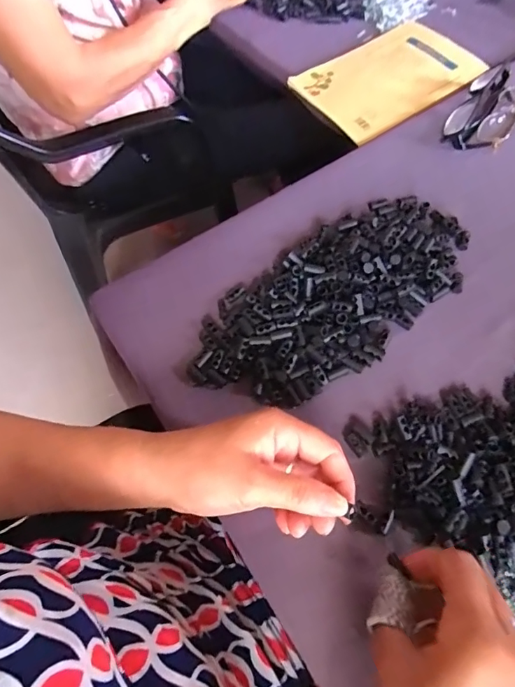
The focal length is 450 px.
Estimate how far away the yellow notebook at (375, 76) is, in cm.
54.8
